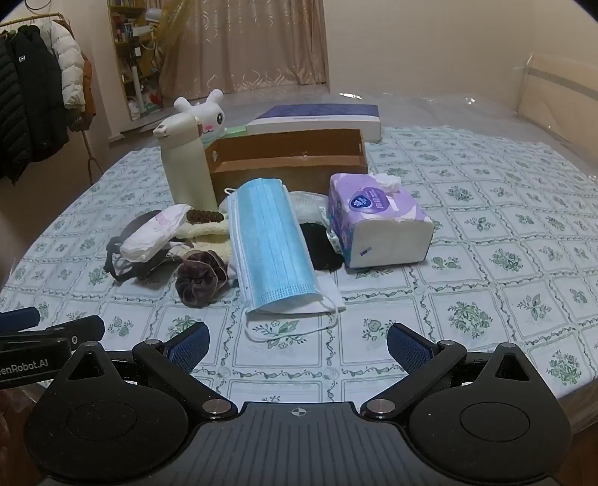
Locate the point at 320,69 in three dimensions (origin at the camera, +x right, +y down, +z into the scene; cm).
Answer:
(16.6, -139.3, 171.8)

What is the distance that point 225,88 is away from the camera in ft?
6.213

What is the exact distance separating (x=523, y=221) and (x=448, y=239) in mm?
175

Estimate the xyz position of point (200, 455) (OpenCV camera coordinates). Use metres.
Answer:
(-0.019, 0.037, 0.041)

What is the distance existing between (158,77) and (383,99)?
189.0 centimetres

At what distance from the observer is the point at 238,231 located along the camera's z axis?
0.318 m

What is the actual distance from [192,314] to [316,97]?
1.244 meters

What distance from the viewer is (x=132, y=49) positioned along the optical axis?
1168 millimetres

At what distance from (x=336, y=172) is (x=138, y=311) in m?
0.335

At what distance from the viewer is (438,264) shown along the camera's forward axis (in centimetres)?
31.2

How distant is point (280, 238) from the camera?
0.302m

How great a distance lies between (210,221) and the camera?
35.8 centimetres

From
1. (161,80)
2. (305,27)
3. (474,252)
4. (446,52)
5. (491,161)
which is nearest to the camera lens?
(474,252)

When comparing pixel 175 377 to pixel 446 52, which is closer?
pixel 175 377

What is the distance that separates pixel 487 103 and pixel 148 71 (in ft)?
7.884

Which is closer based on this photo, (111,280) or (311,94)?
(111,280)

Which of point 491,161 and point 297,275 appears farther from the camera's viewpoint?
point 491,161

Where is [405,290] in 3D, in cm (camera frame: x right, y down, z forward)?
(11.6, 3.4, 28.6)

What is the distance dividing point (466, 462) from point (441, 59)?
170.1cm

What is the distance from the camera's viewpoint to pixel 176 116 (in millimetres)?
327

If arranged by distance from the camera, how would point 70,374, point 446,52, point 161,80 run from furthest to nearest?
point 161,80
point 446,52
point 70,374

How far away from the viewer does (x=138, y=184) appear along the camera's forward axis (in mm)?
610

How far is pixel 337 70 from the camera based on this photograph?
121.0 centimetres
